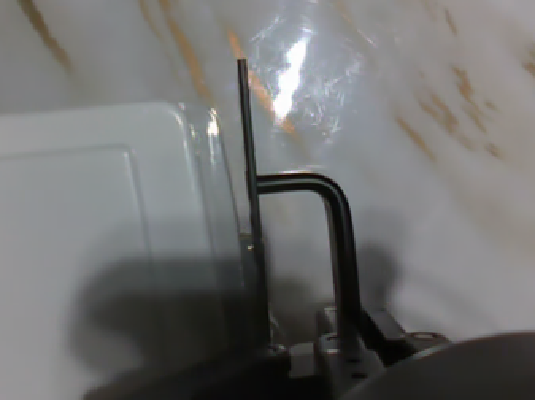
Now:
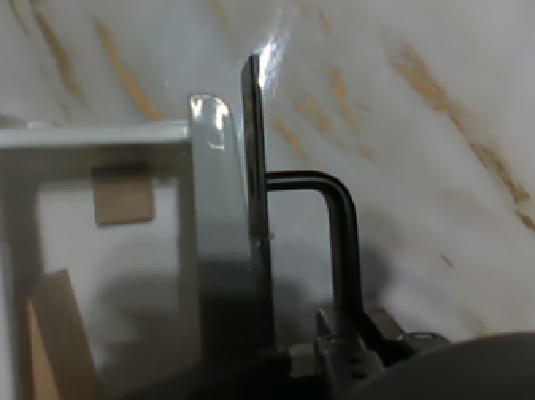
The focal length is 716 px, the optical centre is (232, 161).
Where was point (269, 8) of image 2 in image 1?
[395, 9]
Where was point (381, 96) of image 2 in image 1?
[508, 94]
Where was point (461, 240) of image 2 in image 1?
out of view
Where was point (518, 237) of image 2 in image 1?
out of view
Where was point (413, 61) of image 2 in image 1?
out of view
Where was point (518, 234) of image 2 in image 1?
out of view
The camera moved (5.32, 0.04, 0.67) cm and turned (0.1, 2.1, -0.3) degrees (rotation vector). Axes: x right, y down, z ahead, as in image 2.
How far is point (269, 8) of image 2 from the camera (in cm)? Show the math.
In image 1: (395, 9)
Lens distortion: small
Corrected for the turn = (395, 9) rotated by (-0.1, -2.1, 0.3) degrees = (368, 12)
Shift in x = 368 - 269 = 99 px
Pixels from centre = 368 - 232 = 136 px
Depth = (focal length × move right - pixels from centre × move ahead) / shift = (716 × 5.32 - 136 × 0.67) / 99 = (3809.12 - 91.12) / 99 = 3718 / 99 = 37.6 cm
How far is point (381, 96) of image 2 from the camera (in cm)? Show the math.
In image 1: (508, 94)
Lens distortion: small
Corrected for the turn = (508, 94) rotated by (-0.1, -2.1, 0.3) degrees = (479, 98)
Shift in x = 479 - 381 = 98 px
Pixels from centre = 479 - 232 = 247 px
Depth = (focal length × move right - pixels from centre × move ahead) / shift = (716 × 5.32 - 247 × 0.67) / 98 = (3809.12 - 165.49) / 98 = 3643.63 / 98 = 37.2 cm
